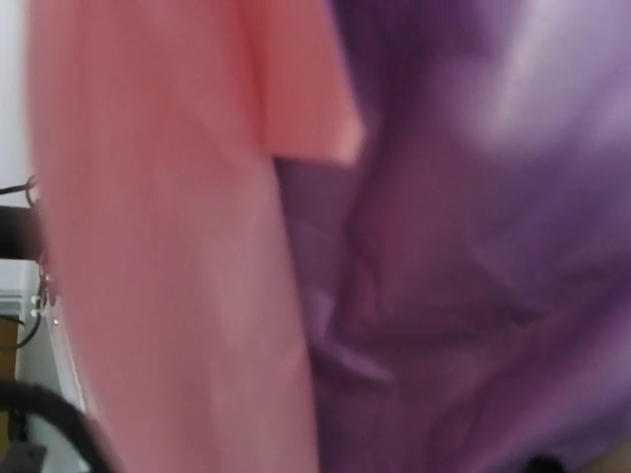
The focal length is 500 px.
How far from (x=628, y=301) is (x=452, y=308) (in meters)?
0.037

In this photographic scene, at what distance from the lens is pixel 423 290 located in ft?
0.350

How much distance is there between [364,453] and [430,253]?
2.48 inches

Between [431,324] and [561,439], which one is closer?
[561,439]

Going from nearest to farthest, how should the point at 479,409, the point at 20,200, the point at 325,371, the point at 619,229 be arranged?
the point at 619,229
the point at 479,409
the point at 325,371
the point at 20,200

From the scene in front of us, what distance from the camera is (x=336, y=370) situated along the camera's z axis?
0.130 meters

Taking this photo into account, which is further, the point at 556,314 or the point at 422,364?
the point at 422,364

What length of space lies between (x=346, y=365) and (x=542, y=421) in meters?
0.052

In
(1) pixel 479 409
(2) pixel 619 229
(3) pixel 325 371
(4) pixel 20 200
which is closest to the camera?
(2) pixel 619 229

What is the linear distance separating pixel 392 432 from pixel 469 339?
1.38 inches

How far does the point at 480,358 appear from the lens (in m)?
0.107

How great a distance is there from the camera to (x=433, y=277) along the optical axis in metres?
0.105

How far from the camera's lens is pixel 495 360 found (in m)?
0.104

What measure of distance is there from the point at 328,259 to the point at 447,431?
5.0 cm

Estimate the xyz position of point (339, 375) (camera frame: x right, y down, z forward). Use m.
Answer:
(0.008, 0.037, 0.130)

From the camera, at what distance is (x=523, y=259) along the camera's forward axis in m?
0.095

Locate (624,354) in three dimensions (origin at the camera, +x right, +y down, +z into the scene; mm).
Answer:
(55, 20, 78)

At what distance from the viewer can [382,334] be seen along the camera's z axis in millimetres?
118

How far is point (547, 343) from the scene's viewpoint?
94 mm

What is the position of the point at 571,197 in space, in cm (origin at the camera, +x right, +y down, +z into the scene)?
(4.8, -0.7, 8.6)

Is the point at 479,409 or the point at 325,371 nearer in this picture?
the point at 479,409

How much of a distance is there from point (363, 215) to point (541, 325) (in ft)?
0.151

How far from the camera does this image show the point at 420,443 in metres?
0.118
